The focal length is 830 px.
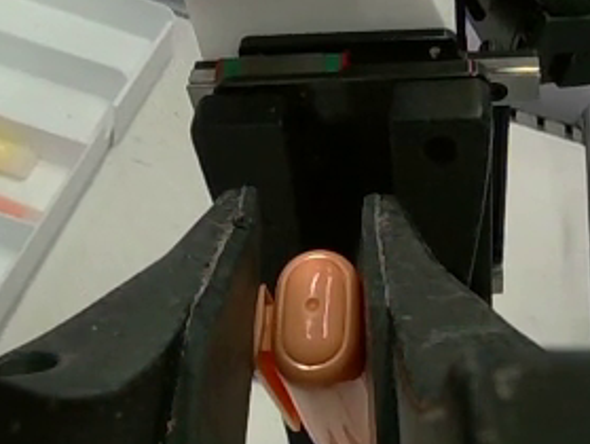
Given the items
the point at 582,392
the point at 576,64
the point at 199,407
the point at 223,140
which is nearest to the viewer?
the point at 582,392

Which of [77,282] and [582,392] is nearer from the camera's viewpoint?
[582,392]

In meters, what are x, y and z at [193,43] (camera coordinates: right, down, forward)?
(-0.091, -0.162, 0.745)

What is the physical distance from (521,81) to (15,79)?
56.1cm

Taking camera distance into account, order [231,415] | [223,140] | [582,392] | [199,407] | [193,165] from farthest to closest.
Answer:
[193,165] > [223,140] > [231,415] > [199,407] > [582,392]

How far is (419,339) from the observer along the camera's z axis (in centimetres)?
8.4

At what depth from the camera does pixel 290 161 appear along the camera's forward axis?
0.178 meters

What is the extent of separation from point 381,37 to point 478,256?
0.199 ft

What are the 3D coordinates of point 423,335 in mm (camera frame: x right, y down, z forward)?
(13, 11, 85)

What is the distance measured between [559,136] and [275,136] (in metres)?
0.680

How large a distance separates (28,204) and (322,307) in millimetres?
495

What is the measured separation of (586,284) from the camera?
0.663 m

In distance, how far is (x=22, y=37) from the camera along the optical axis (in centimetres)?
65.9

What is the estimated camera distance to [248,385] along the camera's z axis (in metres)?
0.134

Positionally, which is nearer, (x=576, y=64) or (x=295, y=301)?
(x=295, y=301)

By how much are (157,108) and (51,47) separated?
3.79 inches

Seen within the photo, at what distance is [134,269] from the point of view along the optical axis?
1.915 ft

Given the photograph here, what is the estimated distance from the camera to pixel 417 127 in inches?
6.58

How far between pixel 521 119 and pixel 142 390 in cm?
78.1

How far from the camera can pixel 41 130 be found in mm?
602

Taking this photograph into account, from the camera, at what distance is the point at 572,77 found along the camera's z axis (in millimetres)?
265

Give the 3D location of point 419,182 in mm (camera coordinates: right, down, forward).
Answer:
(27, -8, 175)
